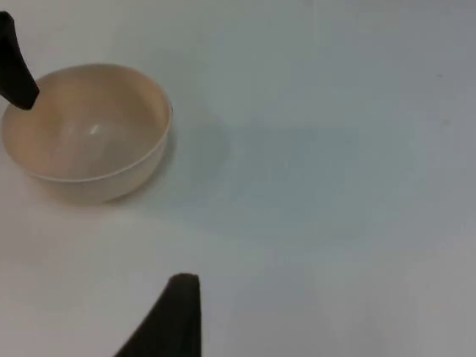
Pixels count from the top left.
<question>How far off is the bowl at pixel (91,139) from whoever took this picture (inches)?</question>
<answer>20.6 in</answer>
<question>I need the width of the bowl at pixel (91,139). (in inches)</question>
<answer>5.5 in</answer>
